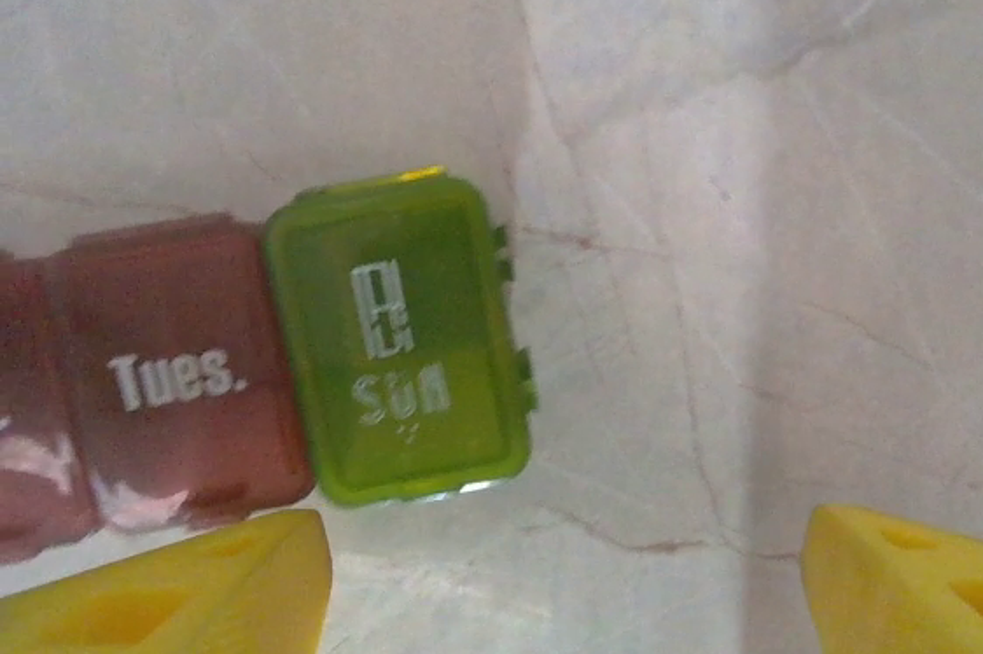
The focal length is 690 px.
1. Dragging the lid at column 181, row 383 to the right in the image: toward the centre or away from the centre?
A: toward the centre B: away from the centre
A
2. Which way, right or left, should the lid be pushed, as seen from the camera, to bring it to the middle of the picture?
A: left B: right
B
